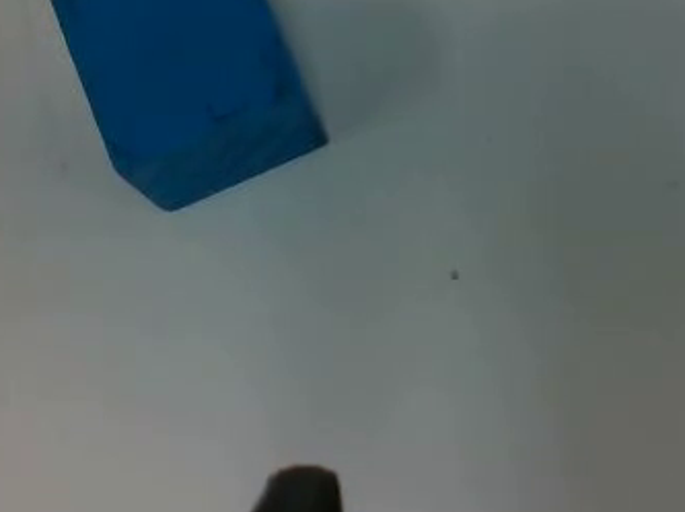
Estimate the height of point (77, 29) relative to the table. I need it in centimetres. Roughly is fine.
5

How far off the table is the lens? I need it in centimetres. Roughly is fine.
33

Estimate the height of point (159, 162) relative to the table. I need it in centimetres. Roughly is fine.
4

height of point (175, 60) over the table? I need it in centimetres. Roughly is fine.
5

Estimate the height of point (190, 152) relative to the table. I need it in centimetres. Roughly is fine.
4

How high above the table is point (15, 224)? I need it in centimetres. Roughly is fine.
0

